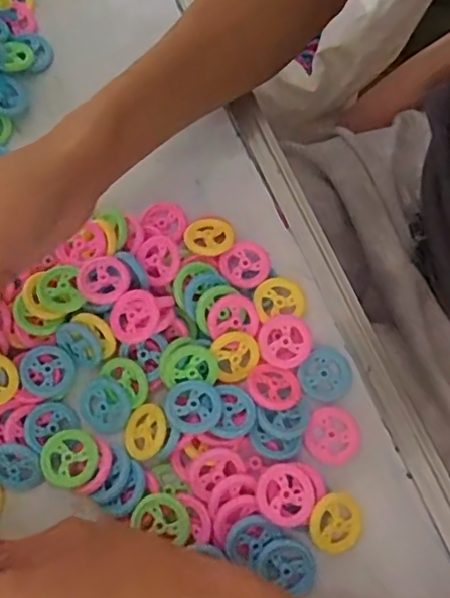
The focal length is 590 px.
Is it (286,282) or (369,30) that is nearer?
(286,282)

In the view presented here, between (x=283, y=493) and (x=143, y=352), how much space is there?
0.342 feet

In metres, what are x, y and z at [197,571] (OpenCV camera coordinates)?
(-0.012, 0.116, 0.254)

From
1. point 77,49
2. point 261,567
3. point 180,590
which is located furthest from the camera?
point 77,49

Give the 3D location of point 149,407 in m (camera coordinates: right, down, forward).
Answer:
(-0.041, 0.059, 0.322)

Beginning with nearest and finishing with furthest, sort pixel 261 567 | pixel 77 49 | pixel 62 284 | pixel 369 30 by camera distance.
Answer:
pixel 261 567, pixel 62 284, pixel 77 49, pixel 369 30

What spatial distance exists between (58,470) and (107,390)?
0.048 metres

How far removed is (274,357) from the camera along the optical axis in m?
0.333

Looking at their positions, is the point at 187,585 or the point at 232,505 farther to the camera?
the point at 232,505

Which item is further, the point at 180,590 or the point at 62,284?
the point at 62,284

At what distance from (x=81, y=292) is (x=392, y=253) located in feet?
0.769

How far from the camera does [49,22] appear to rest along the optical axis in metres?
0.411

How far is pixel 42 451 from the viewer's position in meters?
0.310

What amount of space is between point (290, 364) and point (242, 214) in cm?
11.3

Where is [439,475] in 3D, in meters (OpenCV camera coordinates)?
(0.141, 0.117, 0.401)

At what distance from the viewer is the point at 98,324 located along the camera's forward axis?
324 millimetres

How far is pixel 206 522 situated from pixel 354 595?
0.377 feet

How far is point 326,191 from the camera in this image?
1.534ft

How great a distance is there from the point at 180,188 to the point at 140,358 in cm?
12.0

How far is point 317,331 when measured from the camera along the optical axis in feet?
1.121

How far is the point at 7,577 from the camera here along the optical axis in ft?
0.772

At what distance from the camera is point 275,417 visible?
0.321 m

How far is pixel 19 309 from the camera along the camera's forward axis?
0.326m
